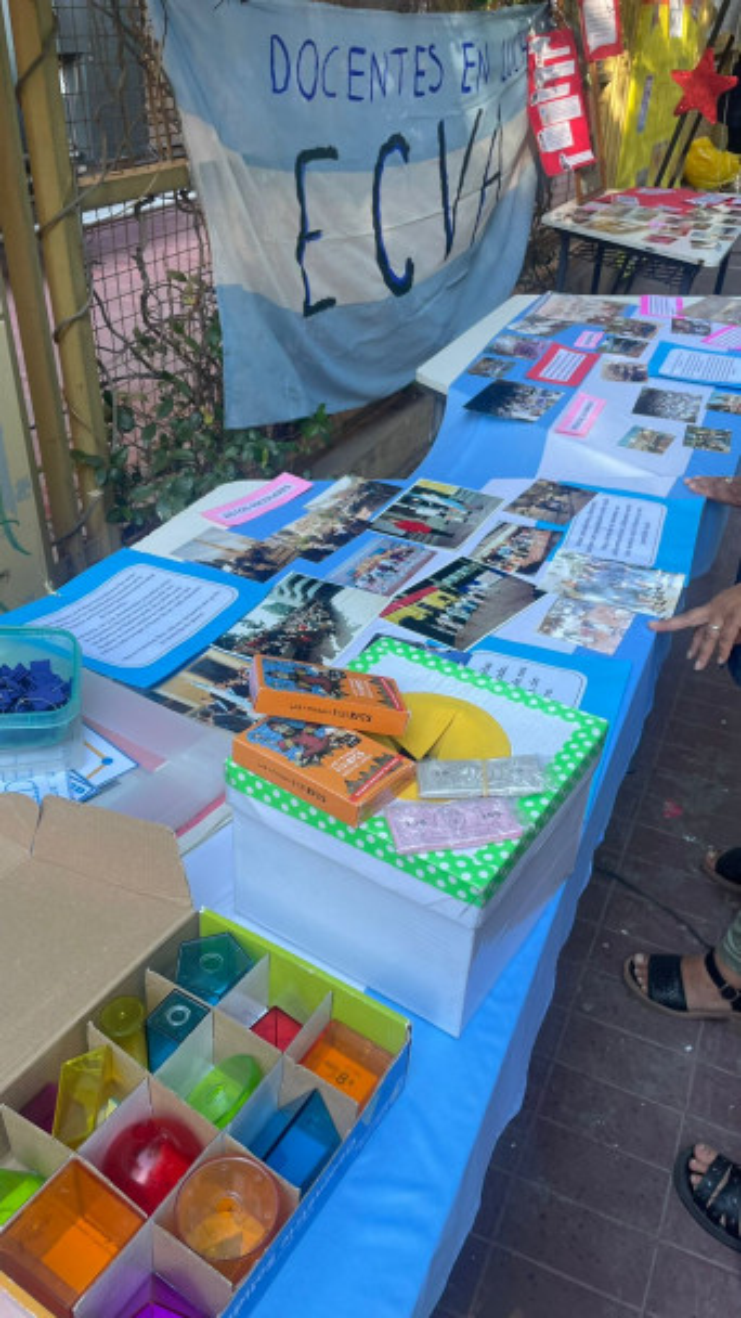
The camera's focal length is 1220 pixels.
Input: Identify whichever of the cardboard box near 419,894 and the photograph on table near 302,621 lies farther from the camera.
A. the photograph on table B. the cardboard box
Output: A. the photograph on table
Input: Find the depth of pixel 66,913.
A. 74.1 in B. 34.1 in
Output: B. 34.1 in
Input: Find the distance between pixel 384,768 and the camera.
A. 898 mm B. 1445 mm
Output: A. 898 mm
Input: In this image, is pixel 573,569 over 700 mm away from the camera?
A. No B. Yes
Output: B. Yes
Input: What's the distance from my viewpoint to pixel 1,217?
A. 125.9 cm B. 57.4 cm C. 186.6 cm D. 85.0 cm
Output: C. 186.6 cm
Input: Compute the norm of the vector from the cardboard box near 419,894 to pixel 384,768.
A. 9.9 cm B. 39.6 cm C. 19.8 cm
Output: A. 9.9 cm
